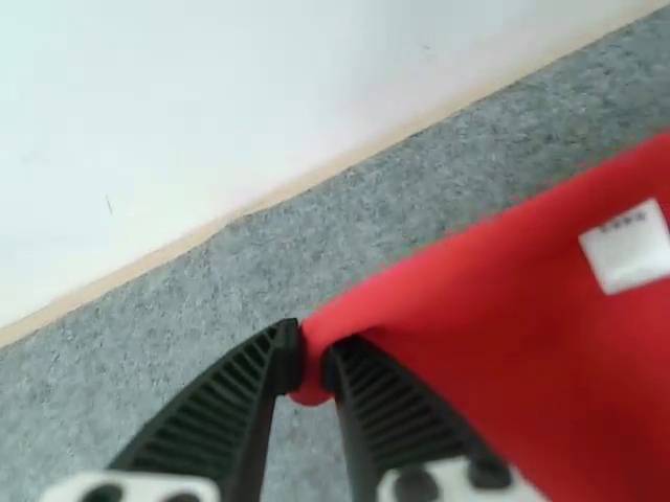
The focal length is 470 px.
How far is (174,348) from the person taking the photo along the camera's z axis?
29.5cm

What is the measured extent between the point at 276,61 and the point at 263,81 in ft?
0.05

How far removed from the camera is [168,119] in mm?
306

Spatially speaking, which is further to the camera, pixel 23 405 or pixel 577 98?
pixel 23 405

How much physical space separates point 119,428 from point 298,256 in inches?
5.83

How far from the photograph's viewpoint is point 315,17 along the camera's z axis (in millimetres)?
274

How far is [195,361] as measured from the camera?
285 millimetres

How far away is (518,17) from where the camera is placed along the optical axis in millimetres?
283

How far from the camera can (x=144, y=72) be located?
276 millimetres

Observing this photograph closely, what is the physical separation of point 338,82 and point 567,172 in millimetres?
151

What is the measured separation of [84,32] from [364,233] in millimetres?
184

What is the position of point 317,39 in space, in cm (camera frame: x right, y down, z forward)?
(-1.0, -12.9, 28.7)

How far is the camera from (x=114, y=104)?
0.942 ft

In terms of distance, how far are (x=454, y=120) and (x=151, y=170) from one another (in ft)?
0.68

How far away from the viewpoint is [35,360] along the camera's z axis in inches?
13.48

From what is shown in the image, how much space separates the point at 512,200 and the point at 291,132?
156 millimetres

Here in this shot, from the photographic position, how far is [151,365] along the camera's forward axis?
29.6 centimetres

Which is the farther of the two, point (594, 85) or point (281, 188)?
point (281, 188)

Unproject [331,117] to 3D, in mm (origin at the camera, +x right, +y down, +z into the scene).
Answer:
(-2, -91, 321)

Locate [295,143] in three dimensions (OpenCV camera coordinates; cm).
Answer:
(-2.7, -7.6, 33.0)

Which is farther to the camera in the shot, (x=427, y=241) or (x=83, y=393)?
(x=83, y=393)
